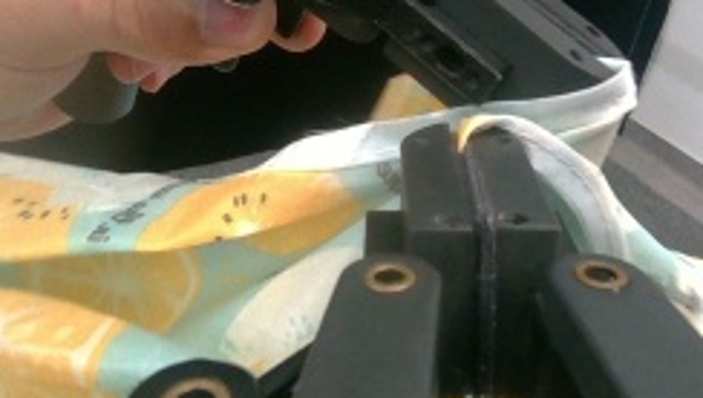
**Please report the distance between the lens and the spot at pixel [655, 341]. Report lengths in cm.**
6.1

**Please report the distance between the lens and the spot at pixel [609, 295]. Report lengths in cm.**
6.8

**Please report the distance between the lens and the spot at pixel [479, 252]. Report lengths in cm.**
8.1

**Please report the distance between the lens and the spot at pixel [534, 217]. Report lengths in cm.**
8.1

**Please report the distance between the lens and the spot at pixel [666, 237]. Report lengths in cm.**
158.6

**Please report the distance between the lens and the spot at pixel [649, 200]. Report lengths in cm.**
170.0

